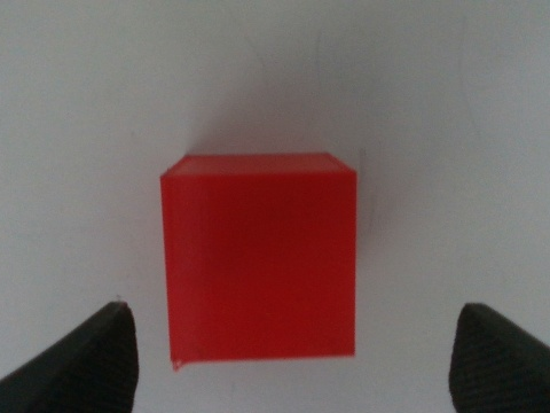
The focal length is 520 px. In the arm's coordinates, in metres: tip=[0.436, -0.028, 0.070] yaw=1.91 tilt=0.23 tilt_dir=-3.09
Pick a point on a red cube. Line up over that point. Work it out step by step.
Red cube: at (260, 263)
Where the gripper would land: (285, 330)
Error right in the image ≈ -0.007 m
Error up in the image ≈ 0.017 m
Image right, in the arm's axes = (cos(yaw), sin(yaw)) = (cos(1.91), sin(1.91)) = (-0.333, 0.943)
Image up, in the arm's axes = (-sin(yaw), cos(yaw)) = (-0.943, -0.333)
Move = error right × image right + error up × image up = -0.007 × (-0.333, 0.943) + 0.017 × (-0.943, -0.333) = (-0.014, -0.012) m
Target = tip + move = (0.436, -0.028) + (-0.014, -0.012) = (0.422, -0.040) m
Length of the move = √((-0.014)² + (-0.012)²) = 0.018 m
Lined up before moving (within 0.02 m)? 0.018 < 0.02, so yes
